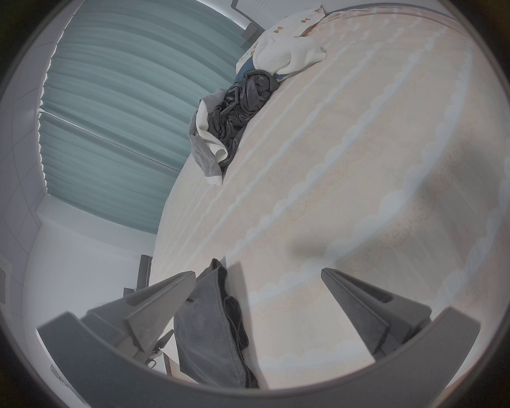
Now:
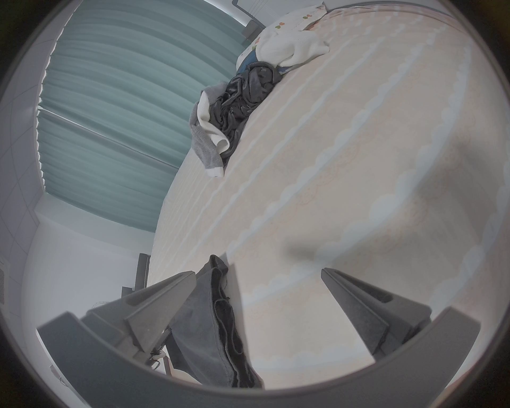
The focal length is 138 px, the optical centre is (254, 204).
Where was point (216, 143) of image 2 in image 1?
[214, 153]
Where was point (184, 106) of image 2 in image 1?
[185, 109]
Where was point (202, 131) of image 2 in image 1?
[201, 141]
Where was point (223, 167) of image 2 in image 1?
[222, 176]
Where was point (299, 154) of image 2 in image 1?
[291, 169]
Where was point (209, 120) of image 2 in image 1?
[207, 129]
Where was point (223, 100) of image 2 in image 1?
[221, 109]
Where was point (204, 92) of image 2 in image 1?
[202, 101]
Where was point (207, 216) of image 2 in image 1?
[207, 223]
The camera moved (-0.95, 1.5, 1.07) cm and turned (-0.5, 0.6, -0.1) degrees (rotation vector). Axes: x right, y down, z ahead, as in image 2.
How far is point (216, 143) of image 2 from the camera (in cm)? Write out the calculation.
Match in image 1: (214, 153)
Lens distortion: small
Without the rotation = (214, 153) rotated by (0.5, -0.6, 0.1) degrees = (212, 151)
Disparity in y = 151 − 143 = 8 px, too small to triangulate
Estimated depth ≈ 29.2 cm
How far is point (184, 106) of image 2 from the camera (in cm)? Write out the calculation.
Match in image 1: (185, 109)
Lens distortion: too large to triangulate
Estimated depth ≈ 113.4 cm
